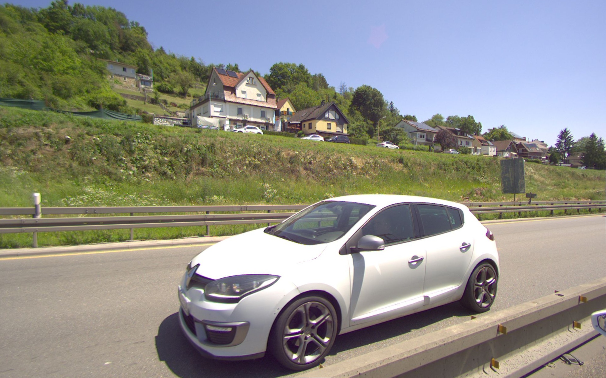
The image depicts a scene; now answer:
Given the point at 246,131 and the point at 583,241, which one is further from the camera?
the point at 246,131

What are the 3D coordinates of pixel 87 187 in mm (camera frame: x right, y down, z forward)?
(-10822, -179, 15472)

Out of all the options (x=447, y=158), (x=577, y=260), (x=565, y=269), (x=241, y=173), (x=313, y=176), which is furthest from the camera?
(x=447, y=158)

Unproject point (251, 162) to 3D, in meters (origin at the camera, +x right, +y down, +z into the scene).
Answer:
(-4.55, -2.33, 26.15)

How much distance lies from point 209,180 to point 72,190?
6.70m

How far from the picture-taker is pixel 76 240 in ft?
26.1

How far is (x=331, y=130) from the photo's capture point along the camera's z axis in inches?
2622

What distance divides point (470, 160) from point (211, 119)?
4089 cm

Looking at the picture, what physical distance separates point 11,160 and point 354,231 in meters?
20.7

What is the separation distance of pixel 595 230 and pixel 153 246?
1587 cm

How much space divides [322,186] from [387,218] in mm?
24043

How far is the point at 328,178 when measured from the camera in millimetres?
30184

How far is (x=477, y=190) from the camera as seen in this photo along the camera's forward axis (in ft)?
104

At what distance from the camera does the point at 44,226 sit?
282 inches

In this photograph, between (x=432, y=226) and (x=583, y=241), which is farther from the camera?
(x=583, y=241)

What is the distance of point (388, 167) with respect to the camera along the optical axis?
39.1 meters

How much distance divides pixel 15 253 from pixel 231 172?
57.9 feet

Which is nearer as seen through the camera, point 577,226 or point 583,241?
point 583,241

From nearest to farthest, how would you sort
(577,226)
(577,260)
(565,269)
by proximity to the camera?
(565,269)
(577,260)
(577,226)

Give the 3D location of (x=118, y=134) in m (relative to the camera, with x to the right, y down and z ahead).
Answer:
(-13.20, -3.88, 21.91)

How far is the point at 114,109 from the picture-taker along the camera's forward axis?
39193mm

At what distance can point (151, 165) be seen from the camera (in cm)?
2025

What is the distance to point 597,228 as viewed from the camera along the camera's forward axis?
41.6ft
